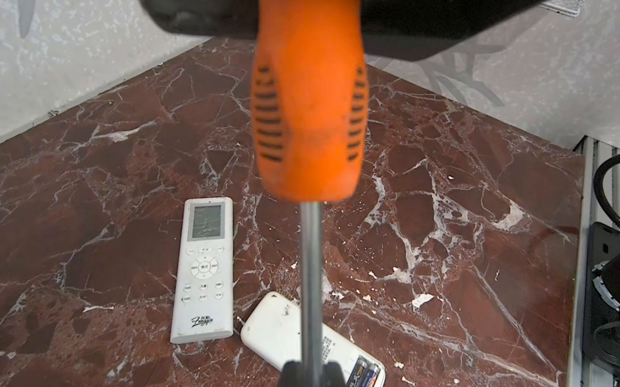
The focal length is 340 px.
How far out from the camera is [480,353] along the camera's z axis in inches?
13.63

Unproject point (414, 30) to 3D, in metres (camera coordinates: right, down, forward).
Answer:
(0.027, -0.039, 0.086)

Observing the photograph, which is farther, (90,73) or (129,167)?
(90,73)

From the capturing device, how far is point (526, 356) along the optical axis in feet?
1.143

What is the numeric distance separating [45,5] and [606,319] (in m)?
0.794

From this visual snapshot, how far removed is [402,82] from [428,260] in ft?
1.239

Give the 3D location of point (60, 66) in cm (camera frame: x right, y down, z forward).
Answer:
(-37.9, -18.2, 52.7)

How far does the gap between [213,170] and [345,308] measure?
0.807ft

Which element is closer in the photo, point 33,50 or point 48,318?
point 48,318

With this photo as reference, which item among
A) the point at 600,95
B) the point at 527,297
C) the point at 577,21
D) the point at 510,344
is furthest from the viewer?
the point at 600,95

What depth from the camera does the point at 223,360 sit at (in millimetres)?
322

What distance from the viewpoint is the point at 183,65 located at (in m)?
0.624

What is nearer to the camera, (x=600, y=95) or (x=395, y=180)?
(x=395, y=180)

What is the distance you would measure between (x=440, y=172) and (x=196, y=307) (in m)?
0.379

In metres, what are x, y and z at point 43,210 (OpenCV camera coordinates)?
(-0.310, 0.018, 0.406)

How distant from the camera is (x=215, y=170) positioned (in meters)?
0.469

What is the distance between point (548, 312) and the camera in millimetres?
381

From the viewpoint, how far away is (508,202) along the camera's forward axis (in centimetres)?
48.4

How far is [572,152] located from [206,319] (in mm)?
624

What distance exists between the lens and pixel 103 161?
18.19 inches

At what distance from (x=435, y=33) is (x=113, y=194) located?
440 millimetres

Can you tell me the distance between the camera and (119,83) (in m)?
0.571

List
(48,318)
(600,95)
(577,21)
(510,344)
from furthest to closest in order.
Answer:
1. (600,95)
2. (577,21)
3. (510,344)
4. (48,318)
